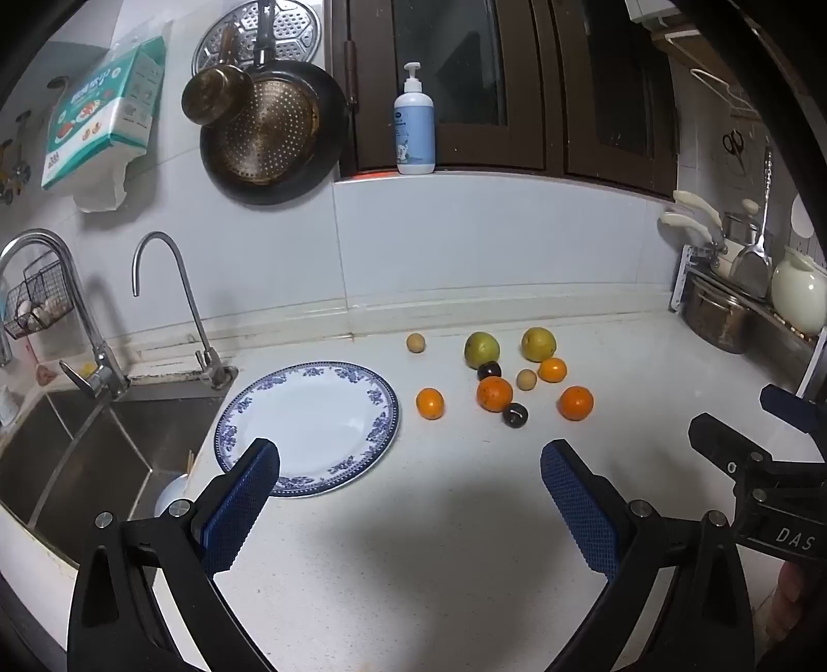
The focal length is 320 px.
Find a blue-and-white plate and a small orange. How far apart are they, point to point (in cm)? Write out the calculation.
Blue-and-white plate: at (328, 416), depth: about 35.1 cm
Small orange: at (495, 393), depth: about 33.3 cm
Gap in the image plane: about 18.7 cm
Depth gap = 35.1 - 33.3 = 1.8 cm
Straight-line distance = sqrt(gap in the image plane^2 + depth gap^2) = sqrt(18.7^2 + 1.8^2) = 18.8 cm
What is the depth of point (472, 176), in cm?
41.9
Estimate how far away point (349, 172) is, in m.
0.450
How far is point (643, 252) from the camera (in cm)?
50.1
